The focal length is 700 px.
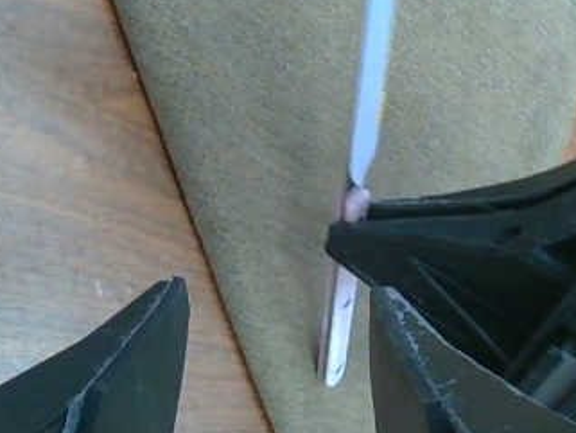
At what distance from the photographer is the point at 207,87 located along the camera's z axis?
0.272 metres

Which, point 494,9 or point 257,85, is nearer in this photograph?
point 257,85

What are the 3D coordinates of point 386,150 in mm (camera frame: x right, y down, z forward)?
(48, -33, 339)

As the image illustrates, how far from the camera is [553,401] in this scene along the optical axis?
0.203m

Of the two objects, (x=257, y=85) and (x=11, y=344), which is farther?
(x=257, y=85)

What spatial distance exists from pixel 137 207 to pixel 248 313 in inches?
2.73

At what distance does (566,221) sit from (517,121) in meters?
0.243

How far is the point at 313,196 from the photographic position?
0.315 m

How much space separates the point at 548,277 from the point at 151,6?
16.5 cm

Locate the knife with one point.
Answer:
(368,88)

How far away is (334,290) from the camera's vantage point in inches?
11.85

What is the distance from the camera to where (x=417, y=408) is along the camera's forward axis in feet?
0.277

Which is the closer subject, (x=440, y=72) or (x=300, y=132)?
(x=300, y=132)

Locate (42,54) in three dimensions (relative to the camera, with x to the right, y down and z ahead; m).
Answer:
(-0.083, -0.054, 0.235)

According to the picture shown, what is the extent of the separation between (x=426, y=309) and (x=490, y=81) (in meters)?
0.192

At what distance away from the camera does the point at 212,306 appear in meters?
0.291

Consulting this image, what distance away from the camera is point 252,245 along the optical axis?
0.974ft

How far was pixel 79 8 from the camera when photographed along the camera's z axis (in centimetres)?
24.1
